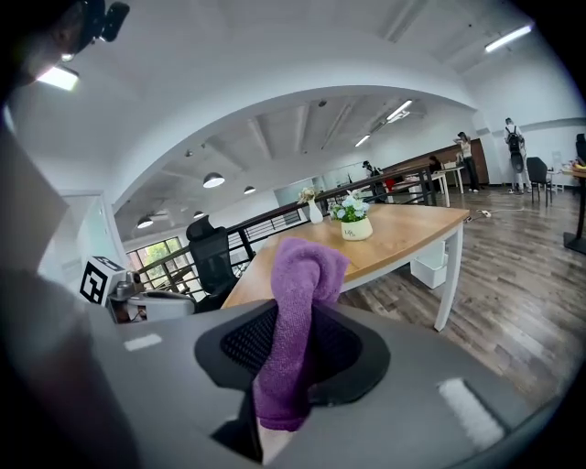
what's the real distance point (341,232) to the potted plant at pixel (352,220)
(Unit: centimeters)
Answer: 20.4 centimetres
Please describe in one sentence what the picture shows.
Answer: The picture shows a gripper holding a purple cloth before a wooden table with flowers on it, in a large room where people are standing in the background.
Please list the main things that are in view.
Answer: In view are a purple cloth, a wooden table, flowers in containers, chairs, a railing, ceiling lights and several people.
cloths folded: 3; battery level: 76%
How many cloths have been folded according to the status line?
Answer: According to the status line, 3 cloths have been folded.
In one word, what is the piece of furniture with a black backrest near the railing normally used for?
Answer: Sitting
